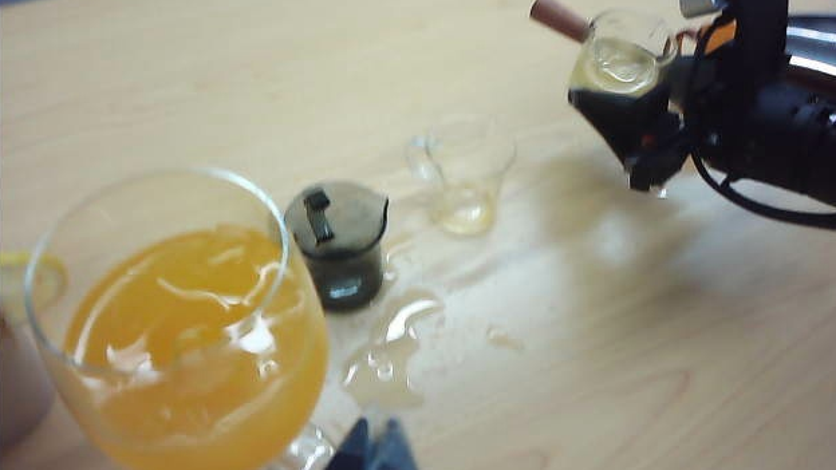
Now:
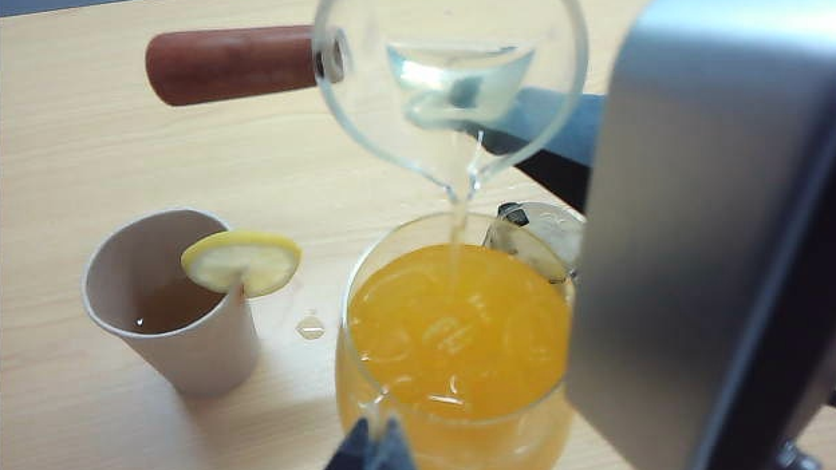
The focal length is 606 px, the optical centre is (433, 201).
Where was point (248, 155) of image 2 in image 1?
[31, 184]
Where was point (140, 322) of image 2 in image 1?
out of view
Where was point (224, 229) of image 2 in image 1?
out of view
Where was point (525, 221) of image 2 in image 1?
[325, 202]
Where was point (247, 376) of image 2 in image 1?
[42, 416]
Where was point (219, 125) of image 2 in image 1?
out of view
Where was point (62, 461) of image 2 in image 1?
out of view
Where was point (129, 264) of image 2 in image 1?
out of view
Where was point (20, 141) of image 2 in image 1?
out of view
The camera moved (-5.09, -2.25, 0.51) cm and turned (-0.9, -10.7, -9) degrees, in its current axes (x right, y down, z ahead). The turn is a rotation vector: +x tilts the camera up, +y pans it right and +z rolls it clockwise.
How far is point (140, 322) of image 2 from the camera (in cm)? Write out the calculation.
Match in image 1: out of view, so can't triangulate
Depth by eye ≈ 33.2 cm
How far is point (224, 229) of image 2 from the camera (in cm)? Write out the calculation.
Match in image 1: out of view, so can't triangulate
Depth by eye ≈ 31.2 cm
